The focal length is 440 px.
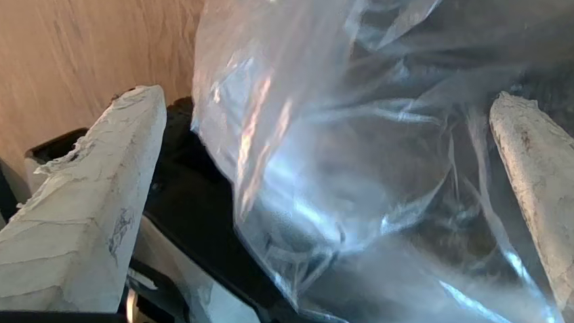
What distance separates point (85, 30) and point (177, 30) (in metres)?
0.26

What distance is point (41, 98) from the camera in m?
1.06

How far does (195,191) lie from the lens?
49.2cm

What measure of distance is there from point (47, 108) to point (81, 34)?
13.66 inches

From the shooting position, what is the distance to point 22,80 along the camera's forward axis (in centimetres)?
107.0

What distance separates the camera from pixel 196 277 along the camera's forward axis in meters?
0.47

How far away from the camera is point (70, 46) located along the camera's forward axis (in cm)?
86.7

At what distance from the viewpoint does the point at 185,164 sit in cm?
53.7

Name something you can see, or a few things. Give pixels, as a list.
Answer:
- trash bag [373,89]

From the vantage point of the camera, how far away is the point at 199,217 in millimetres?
479

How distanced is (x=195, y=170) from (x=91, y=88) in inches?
20.27

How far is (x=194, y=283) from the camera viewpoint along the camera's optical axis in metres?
0.48

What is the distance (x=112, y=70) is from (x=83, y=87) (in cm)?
14.0

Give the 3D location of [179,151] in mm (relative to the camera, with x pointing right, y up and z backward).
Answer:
(-139, 13, -565)

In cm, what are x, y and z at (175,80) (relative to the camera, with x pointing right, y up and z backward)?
(-18.8, 13.7, -73.1)
